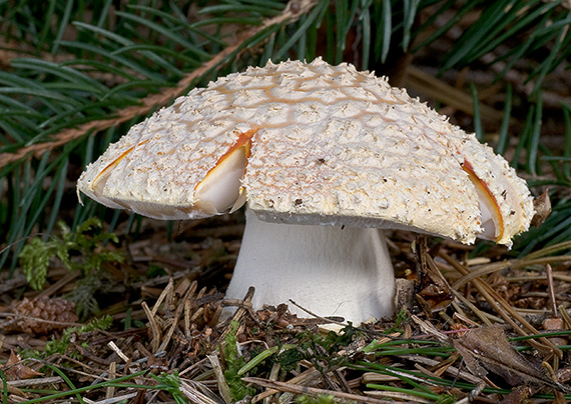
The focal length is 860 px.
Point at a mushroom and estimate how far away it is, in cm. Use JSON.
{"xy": [314, 179], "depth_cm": 18.7}
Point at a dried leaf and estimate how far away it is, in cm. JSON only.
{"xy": [500, 359], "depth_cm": 19.2}
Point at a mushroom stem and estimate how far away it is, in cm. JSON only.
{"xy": [315, 269], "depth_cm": 21.9}
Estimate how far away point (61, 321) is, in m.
0.245
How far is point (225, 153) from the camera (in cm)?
19.5
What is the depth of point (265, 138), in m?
0.196
